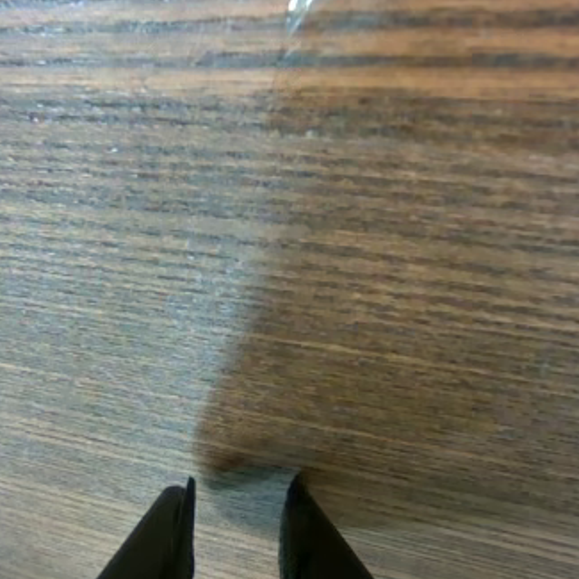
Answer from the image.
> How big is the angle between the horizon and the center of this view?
53 deg
